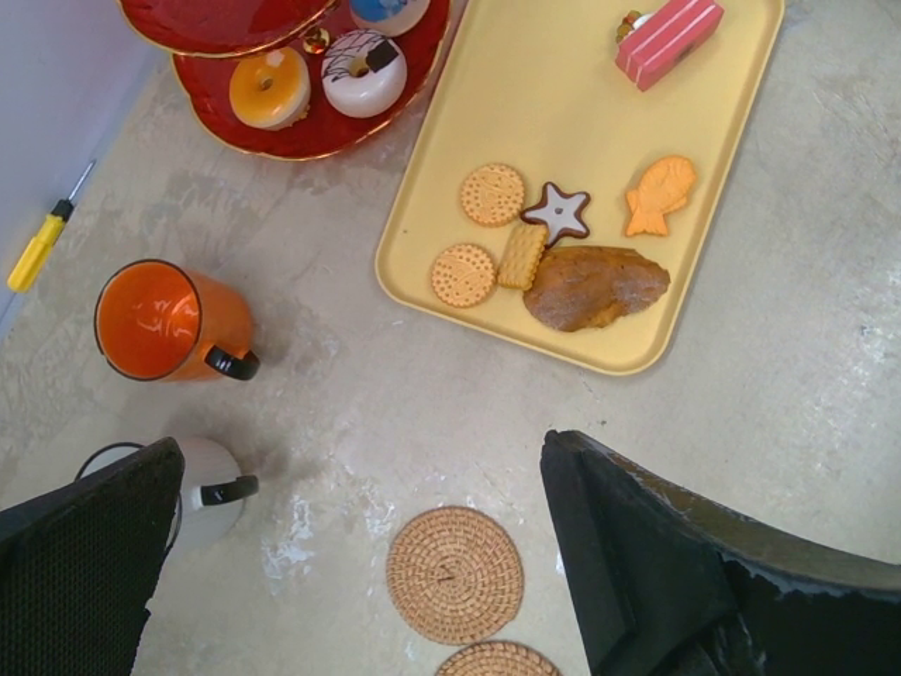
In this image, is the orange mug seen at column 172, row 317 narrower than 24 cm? Yes
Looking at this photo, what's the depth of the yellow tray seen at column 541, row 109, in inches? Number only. 18.0
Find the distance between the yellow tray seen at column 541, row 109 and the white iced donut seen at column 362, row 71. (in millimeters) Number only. 140
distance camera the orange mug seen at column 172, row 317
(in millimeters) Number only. 479
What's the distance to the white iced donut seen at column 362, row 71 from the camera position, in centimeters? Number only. 46.4
